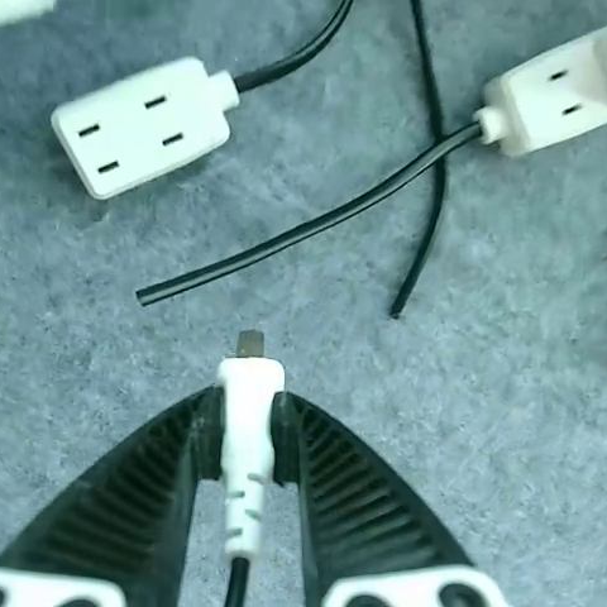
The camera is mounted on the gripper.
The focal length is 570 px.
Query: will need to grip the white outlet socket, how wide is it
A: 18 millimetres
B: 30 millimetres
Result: B
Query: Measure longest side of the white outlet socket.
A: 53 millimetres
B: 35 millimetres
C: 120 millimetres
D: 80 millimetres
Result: A
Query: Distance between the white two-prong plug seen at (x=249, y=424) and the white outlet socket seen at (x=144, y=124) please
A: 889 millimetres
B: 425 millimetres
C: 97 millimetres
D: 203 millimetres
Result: C
